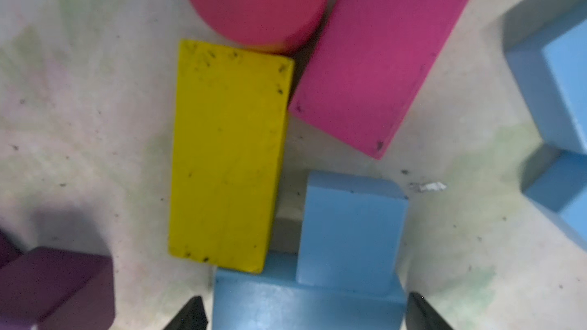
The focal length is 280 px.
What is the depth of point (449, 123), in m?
0.09
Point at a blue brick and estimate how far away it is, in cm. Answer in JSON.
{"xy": [280, 318], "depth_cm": 8.6}
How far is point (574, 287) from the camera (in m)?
0.10
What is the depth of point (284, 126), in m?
0.08
